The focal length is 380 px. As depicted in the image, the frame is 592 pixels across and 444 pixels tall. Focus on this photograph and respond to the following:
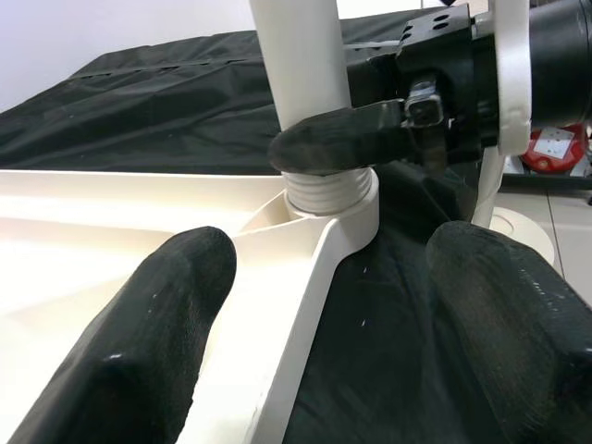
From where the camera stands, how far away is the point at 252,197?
0.811ft

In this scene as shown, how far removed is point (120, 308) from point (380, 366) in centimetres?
12.8

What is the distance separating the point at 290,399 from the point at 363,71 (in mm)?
157

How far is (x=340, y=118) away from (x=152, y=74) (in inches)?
18.72

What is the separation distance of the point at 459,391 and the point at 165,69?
0.56 m

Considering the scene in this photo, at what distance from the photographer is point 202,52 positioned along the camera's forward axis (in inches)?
22.71

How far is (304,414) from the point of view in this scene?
15.4 cm

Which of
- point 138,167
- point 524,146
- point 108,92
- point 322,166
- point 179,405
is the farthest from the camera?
point 108,92

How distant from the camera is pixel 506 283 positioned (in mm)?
67

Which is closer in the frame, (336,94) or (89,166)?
(336,94)

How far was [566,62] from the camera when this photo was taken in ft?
0.42

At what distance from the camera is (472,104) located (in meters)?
0.14

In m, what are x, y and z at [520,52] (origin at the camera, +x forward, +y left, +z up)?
(0.124, -0.074, 0.057)

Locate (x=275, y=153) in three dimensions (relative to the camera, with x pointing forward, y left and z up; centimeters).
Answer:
(19.7, 1.4, 3.7)

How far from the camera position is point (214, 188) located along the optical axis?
0.833 ft

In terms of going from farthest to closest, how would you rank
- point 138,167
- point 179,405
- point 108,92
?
1. point 108,92
2. point 138,167
3. point 179,405

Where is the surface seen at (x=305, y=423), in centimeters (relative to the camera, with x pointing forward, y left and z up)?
(15.2, -0.2, -8.2)

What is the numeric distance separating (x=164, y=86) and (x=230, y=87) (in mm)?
83

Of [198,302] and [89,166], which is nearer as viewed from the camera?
[198,302]

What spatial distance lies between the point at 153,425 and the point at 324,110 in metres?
0.15

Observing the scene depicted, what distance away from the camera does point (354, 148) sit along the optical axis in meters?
0.16

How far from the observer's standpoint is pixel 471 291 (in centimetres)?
7.9

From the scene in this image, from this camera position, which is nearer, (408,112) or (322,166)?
(408,112)
